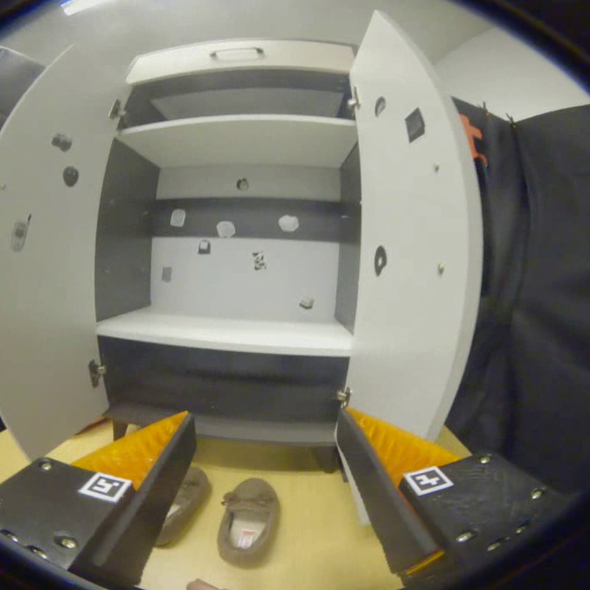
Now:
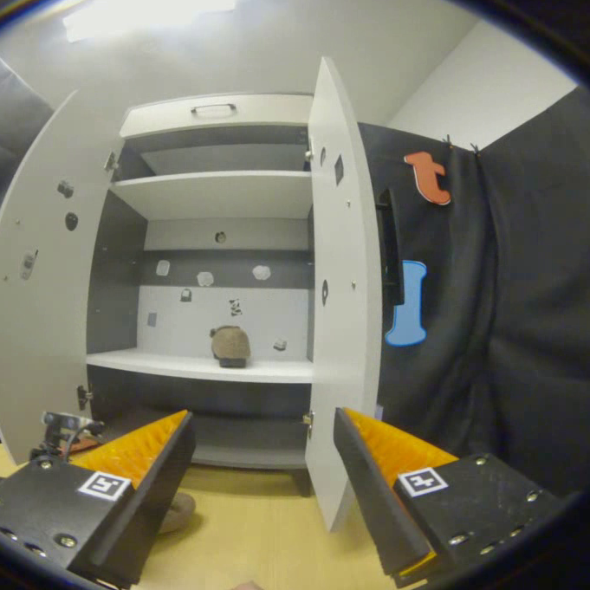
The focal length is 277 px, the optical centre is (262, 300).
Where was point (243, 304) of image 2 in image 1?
[268, 257]
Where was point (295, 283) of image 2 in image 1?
[327, 236]
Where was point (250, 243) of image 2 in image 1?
[276, 191]
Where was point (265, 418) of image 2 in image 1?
[288, 383]
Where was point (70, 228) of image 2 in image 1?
[69, 184]
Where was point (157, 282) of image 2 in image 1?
[171, 233]
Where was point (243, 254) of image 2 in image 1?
[268, 203]
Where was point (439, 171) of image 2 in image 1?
[476, 135]
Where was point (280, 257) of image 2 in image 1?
[309, 208]
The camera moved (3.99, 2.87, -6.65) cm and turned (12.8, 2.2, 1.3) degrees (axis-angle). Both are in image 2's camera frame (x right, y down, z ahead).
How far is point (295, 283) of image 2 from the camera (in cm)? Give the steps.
In image 1: (327, 236)
Lens distortion: too large to triangulate
Estimated depth ≈ 79.6 cm
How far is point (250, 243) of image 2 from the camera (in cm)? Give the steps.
In image 1: (276, 191)
Lens distortion: too large to triangulate
Estimated depth ≈ 81.3 cm
